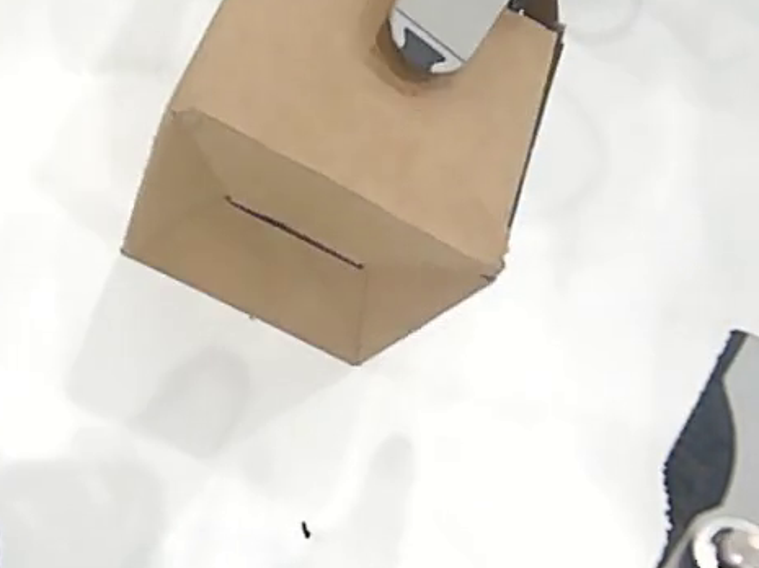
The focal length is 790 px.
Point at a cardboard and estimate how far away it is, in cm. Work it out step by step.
Position in the image: (337, 193)
Edges: (205, 35), (519, 188)
Apparent size = √((519 - 205)² + (188 - 35)²) = 349 px
Actual size ≈ 8.2 cm
Distance = focal length · actual size / apparent size = 790 · 8.2 / 349 = 18.6 cm
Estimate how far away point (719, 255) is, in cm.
32.8
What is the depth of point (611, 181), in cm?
31.6
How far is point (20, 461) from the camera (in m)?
0.20
